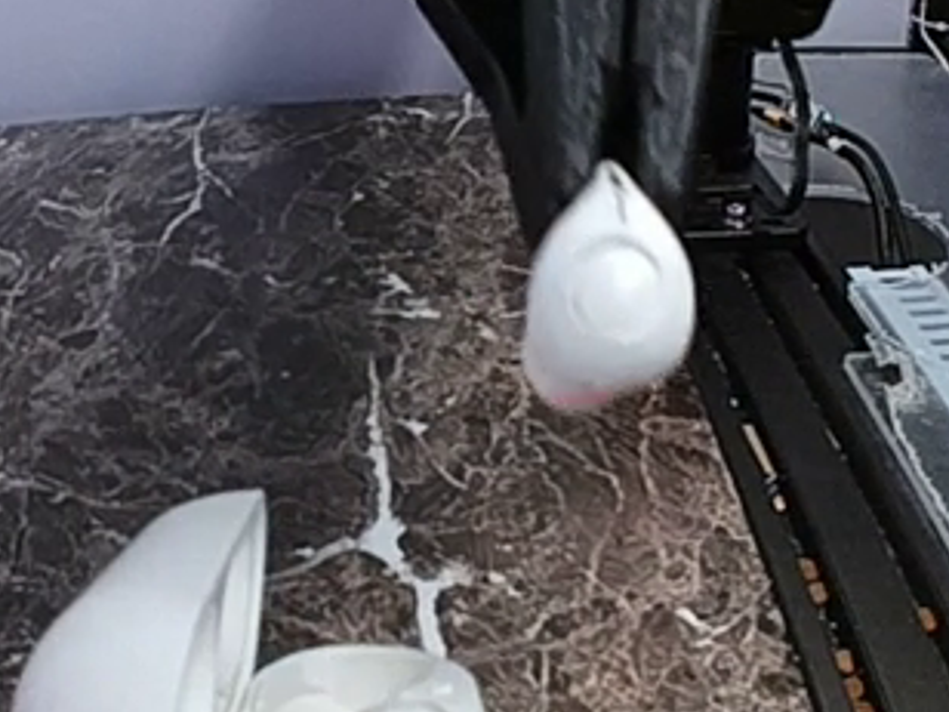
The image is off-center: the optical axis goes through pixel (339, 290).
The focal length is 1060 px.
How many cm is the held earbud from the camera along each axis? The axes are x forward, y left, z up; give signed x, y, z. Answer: (9.2, -2.4, 0.0)
